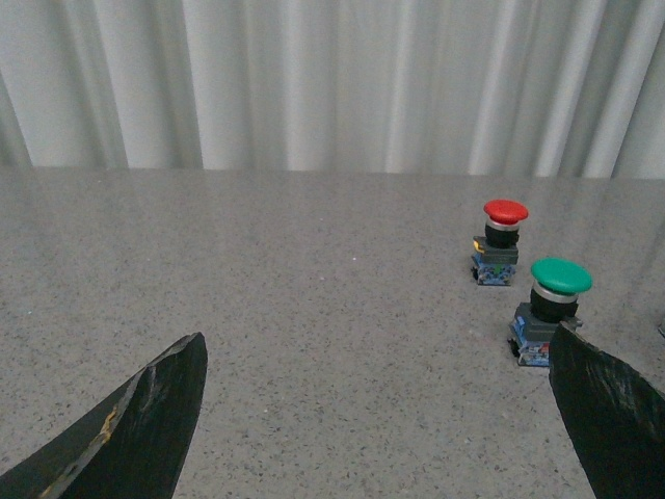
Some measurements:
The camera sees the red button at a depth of 0.360 metres.
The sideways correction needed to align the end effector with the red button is 0.142 metres right.
